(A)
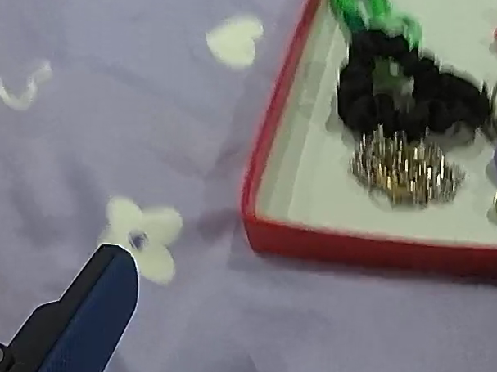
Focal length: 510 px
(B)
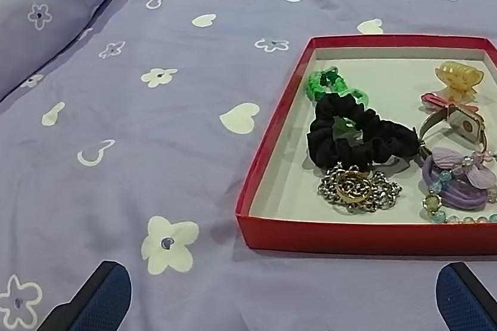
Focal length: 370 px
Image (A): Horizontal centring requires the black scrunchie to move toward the left.
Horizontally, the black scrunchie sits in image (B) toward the right.
